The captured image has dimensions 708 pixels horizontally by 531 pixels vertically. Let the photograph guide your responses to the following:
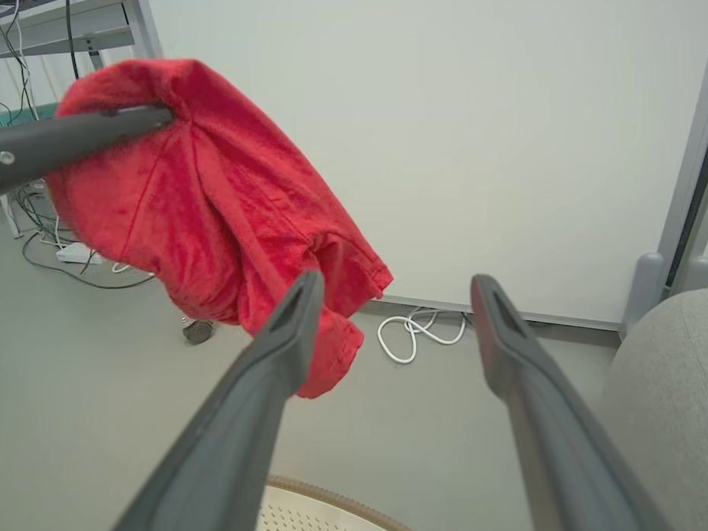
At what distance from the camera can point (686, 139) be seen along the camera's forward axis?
0.50 metres

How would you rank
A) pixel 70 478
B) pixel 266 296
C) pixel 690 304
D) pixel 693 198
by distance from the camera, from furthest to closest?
1. pixel 70 478
2. pixel 693 198
3. pixel 690 304
4. pixel 266 296

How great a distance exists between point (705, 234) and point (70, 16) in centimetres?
141.1

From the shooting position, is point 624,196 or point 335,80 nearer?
point 624,196

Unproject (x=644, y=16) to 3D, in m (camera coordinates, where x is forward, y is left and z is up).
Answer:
(0.454, -0.398, 0.345)

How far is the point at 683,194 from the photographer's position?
53.4 cm

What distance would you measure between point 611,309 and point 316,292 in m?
0.77

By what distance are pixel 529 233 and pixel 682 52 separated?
1.135 ft

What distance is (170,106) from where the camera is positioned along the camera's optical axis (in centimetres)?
17.7

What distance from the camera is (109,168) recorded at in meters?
0.17

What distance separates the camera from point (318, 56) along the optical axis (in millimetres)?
673

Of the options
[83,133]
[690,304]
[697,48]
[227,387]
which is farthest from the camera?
[697,48]

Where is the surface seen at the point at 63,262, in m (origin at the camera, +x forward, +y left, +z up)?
(1.461, 1.052, 0.012)

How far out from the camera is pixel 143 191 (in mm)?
176

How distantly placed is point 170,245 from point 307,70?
619 millimetres

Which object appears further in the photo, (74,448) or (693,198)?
(74,448)

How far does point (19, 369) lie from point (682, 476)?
4.129 feet

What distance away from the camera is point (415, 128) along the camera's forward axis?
66.3 cm

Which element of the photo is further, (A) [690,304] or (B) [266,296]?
(A) [690,304]

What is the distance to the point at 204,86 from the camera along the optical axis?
0.17 m

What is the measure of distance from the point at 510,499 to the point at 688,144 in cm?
59.7

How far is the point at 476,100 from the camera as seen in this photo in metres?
0.60

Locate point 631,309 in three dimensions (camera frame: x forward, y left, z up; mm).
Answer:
(654, -529, -85)
